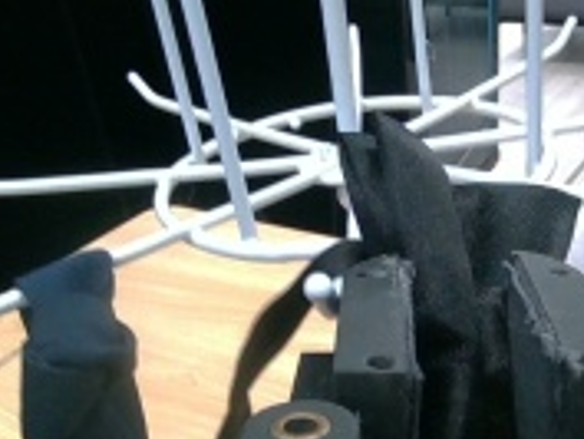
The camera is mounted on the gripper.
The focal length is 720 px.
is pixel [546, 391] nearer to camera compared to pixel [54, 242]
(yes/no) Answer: yes
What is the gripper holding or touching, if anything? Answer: A piece of black cloth is between the gripper's jaws, though it isn't clear that they are gripping it.
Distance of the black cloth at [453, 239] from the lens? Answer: 11.0 centimeters
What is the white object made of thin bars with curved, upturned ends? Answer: A white metal rack
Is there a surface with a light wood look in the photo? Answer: Yes, there is a light wood-look surface in the photo.
